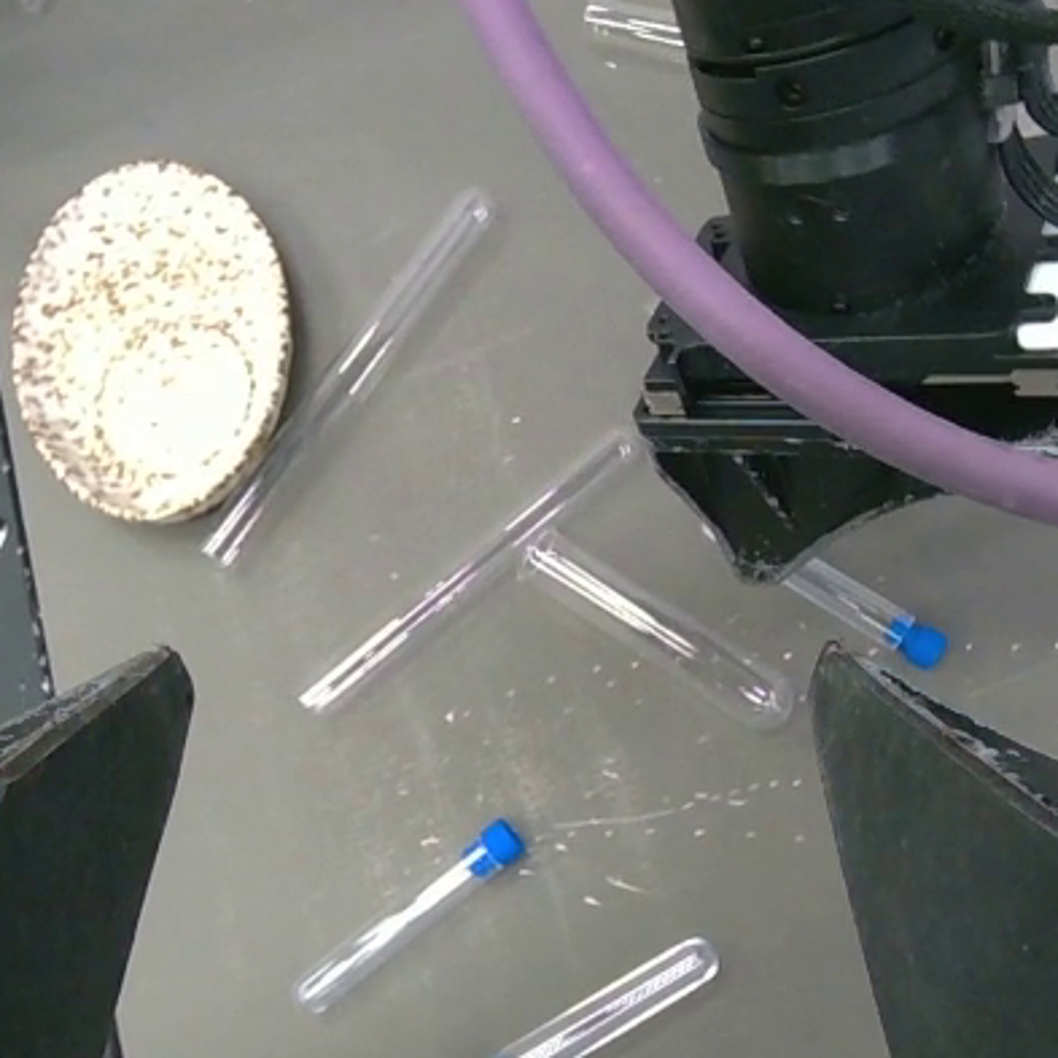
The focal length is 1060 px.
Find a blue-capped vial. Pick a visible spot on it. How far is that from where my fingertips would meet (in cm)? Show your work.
Where the fingertips would meet: at (498, 682), depth ≈ 14.9 cm
Blue-capped vial: at (499, 846), depth ≈ 33.0 cm
Forward = object depth − fingertip depth = 33.0 − 14.9 = 18.1 cm
Right of the fingertips ≈ -0.4 cm
Down from the fingertips ≈ 7.6 cm
Distance = √(forward² + right² + down²) = √(18.1² + (-0.4)² + 7.6²) = 19.6 cm
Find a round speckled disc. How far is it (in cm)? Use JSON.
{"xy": [152, 362], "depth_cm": 41.7}
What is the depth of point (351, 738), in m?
0.358
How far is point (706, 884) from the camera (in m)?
0.327
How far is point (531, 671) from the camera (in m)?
0.358
